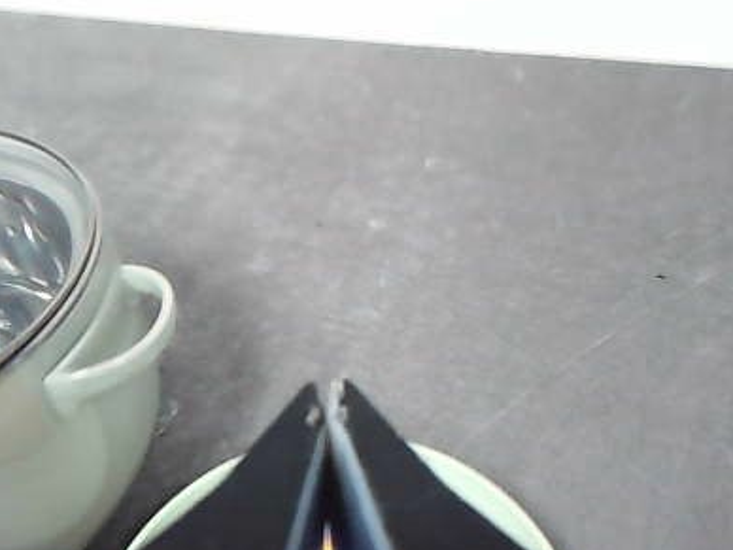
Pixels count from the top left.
1. Check which of the point at (424, 293) and the point at (118, 392) is farther from the camera.
the point at (424, 293)
2. Would the point at (34, 549) be farther from the viewpoint than the point at (323, 327)? True or false?
false
3. Taking depth into account, what's the distance between the point at (323, 327) and the point at (33, 499)? (Unit: centimeters) Roughly is fine. Write numbers in words.
twenty-one centimetres
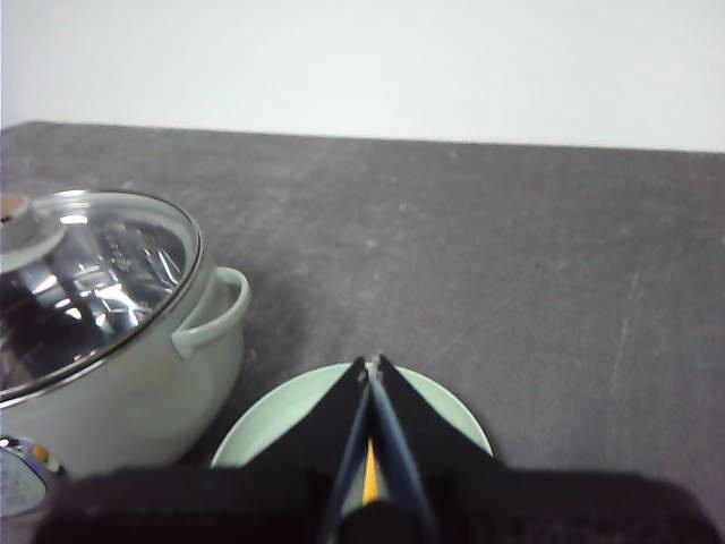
4. Check which of the point at (71, 298) and the point at (382, 470) is farther from the camera.
the point at (71, 298)
5. Would the point at (523, 418) be farther from the viewpoint than the point at (28, 491)? True or false?
true
6. Taking depth into account, what's the distance between the point at (37, 524) and the point at (71, 298)? (Unit: centimeters) Roughly is fine. Write numbers in words.
eighteen centimetres
